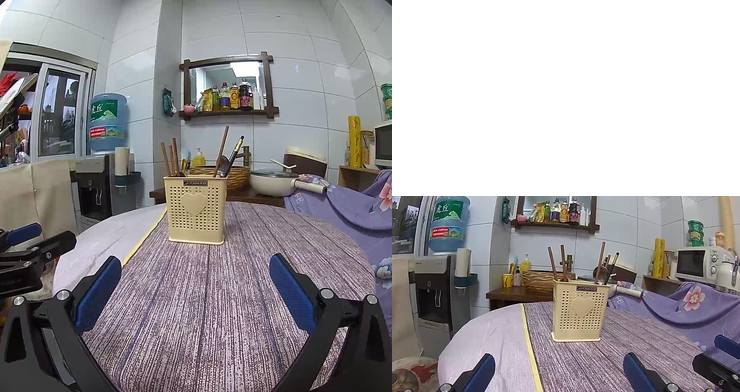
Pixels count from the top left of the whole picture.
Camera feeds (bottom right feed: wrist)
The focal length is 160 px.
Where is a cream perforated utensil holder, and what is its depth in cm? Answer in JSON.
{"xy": [580, 311], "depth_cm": 39.6}
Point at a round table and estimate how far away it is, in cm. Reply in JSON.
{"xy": [584, 386], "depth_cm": 24.8}
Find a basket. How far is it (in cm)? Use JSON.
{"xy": [543, 280], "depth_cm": 98.6}
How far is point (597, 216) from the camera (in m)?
1.259
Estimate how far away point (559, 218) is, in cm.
119.9
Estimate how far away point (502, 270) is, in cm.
122.3
